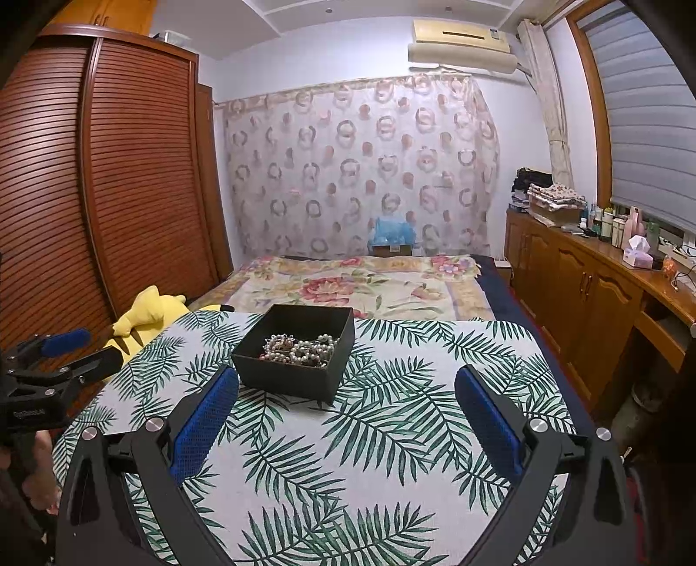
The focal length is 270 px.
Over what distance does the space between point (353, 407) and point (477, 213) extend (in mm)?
2084

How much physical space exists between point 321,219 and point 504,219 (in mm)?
1559

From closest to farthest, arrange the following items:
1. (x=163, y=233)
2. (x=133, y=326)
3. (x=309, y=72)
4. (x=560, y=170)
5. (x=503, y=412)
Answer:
(x=503, y=412) → (x=133, y=326) → (x=163, y=233) → (x=560, y=170) → (x=309, y=72)

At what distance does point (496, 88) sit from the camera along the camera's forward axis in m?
1.440

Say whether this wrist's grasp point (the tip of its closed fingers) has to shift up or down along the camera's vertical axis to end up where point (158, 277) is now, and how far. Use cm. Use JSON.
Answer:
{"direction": "up", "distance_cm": 10.7}

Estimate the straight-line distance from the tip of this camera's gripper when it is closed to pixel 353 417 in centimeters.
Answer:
17.7

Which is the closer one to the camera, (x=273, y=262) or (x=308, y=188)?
(x=273, y=262)

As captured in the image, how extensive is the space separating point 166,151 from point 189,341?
1096 mm

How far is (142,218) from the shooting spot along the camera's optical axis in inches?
34.68

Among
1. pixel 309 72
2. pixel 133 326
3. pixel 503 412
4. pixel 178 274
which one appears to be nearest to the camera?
pixel 503 412

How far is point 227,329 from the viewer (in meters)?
0.457

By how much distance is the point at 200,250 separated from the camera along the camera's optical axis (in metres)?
1.304

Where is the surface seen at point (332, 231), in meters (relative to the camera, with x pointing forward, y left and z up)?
(2.216, 0.115, 0.521)

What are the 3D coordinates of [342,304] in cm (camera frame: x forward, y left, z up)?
(111.8, 1.5, -4.4)

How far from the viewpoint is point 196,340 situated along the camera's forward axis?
1.419ft

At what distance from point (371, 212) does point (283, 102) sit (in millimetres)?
1234

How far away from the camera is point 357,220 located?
2.155 m

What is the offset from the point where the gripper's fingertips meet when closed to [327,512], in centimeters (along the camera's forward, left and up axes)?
(4.7, 1.8, -15.4)

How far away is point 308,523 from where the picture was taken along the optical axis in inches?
6.54

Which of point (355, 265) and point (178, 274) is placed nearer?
point (178, 274)

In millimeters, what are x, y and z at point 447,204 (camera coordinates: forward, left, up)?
(1955, -807, 707)

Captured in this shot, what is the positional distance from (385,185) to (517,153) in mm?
1183

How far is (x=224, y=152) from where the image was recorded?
2032 mm

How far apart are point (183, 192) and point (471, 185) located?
198.7cm

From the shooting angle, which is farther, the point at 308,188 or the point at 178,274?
the point at 308,188

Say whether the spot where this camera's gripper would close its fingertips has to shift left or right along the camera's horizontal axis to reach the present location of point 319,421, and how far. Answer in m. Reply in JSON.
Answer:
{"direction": "left", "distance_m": 0.032}

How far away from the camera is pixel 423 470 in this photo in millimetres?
205
